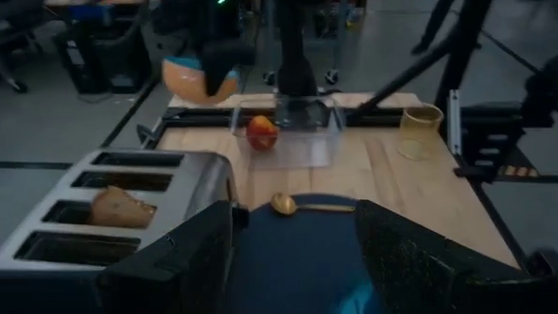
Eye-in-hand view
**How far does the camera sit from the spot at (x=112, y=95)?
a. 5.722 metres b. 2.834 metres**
b

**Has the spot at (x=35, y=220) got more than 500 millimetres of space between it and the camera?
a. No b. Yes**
a

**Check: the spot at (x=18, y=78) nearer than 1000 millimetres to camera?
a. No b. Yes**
a

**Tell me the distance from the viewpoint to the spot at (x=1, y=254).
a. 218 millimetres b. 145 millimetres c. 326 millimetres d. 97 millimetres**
c

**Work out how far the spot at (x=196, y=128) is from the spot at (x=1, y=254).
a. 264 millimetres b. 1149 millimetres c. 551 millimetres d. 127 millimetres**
c

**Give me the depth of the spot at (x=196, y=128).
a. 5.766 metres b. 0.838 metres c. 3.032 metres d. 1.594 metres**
b

